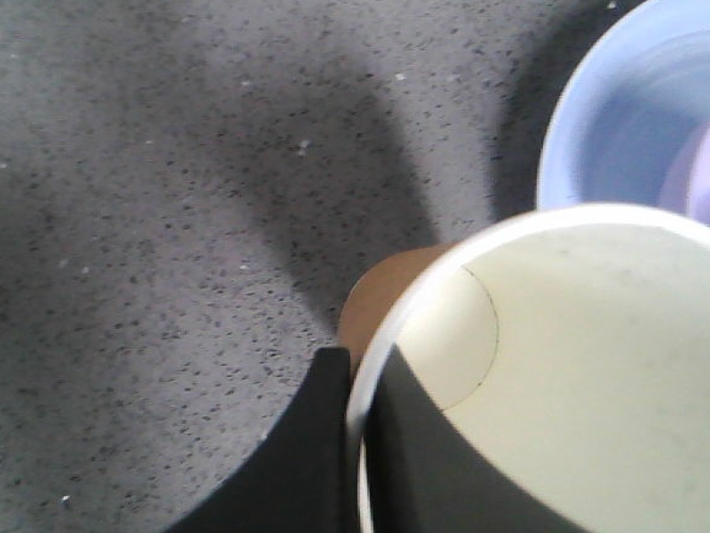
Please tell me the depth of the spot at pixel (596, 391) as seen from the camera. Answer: 0.153 m
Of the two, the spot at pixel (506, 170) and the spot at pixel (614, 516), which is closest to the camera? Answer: the spot at pixel (614, 516)
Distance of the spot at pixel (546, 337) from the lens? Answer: 0.176 m
